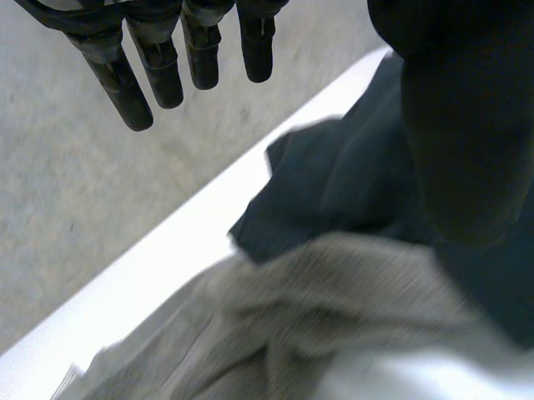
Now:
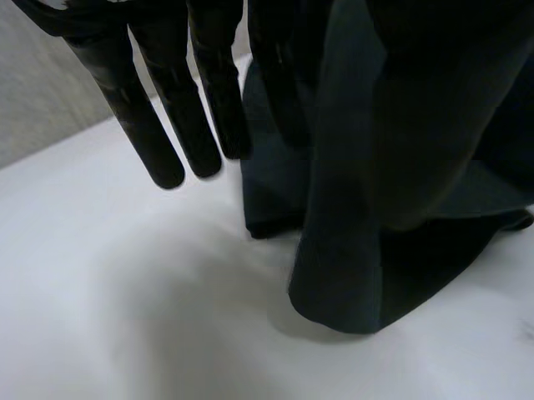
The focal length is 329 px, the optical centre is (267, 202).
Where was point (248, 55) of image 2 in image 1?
[319, 88]
